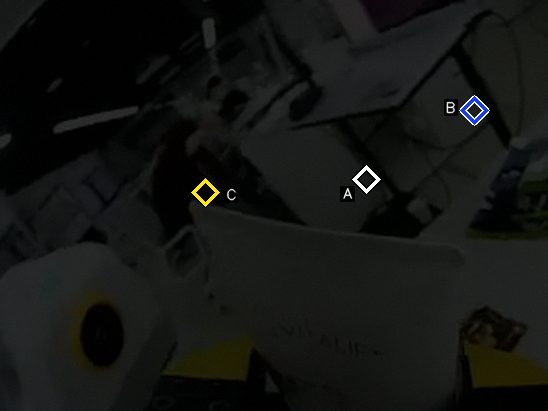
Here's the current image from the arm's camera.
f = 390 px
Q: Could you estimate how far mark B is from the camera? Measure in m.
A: 1.84
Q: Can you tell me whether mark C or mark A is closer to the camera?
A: mark A
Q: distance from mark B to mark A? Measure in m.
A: 0.71
